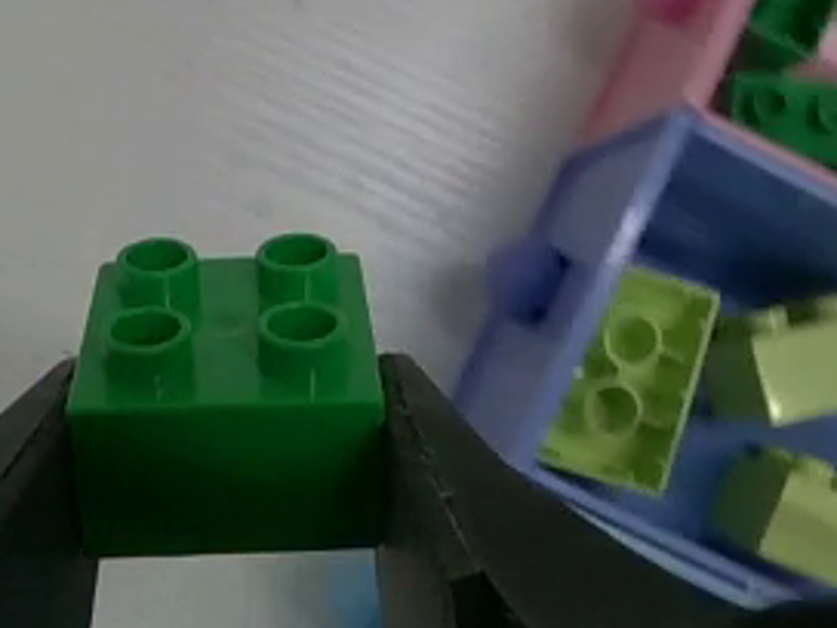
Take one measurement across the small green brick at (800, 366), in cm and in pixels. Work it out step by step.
True size ≈ 2.5 cm
Edge pixels: (787, 305), (811, 416)
Size in the image = √((811 - 787)² + (416 - 305)²) = 114 px
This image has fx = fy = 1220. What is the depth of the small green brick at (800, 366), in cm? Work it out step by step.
Depth = focal length · true size / size in the image = 1220 · 2.5 / 114 = 26.8 cm
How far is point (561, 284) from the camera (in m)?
0.241
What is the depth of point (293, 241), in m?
0.145
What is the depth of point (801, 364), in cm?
25.8
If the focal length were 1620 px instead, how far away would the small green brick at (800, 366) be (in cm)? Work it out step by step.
Depth = focal length · true size / size in the image = 1620 · 2.5 / 114 = 35.5 cm
